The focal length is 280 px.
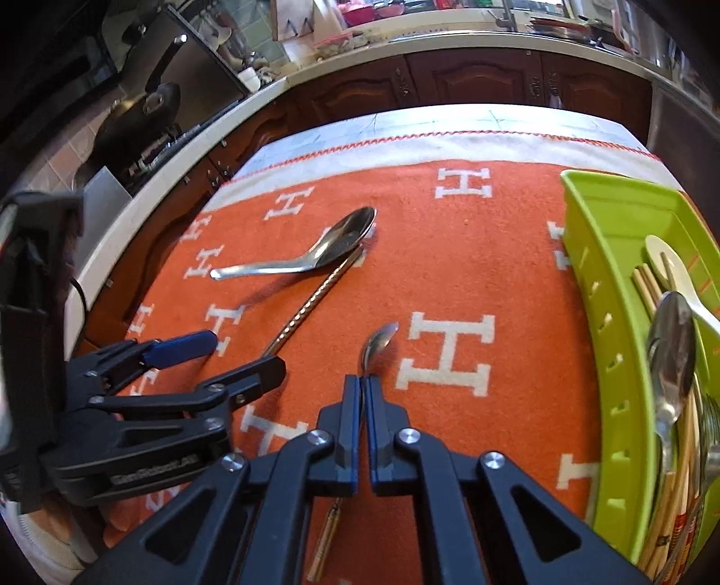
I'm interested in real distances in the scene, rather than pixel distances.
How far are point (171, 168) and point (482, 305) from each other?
19.95 inches

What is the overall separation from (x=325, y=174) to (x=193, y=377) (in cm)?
24.2

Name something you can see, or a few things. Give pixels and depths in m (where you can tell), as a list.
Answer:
- lime green slotted tray [598,279]
- small teaspoon [380,341]: 0.139 m
- stirrer [314,301]: 0.178 m

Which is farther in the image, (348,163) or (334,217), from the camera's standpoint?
(348,163)

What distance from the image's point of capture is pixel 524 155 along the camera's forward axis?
0.200m

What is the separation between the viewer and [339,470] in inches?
2.77

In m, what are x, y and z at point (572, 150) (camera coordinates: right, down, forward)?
(0.220, -0.166, 0.186)

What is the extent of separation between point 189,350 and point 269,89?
71.7 centimetres

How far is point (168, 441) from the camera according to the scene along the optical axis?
69 millimetres

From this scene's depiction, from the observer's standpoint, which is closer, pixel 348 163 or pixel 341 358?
pixel 341 358

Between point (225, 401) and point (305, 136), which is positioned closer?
point (225, 401)

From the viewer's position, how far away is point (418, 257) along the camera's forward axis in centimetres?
17.3

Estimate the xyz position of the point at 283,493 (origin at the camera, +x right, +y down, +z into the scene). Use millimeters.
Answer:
(-19, 45, 55)

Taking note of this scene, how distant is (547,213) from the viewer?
15.8cm

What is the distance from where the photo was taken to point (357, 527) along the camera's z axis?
100mm

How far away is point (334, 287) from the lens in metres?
0.182

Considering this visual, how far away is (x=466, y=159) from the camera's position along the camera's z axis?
0.217m

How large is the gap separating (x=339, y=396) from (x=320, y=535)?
7.7 cm
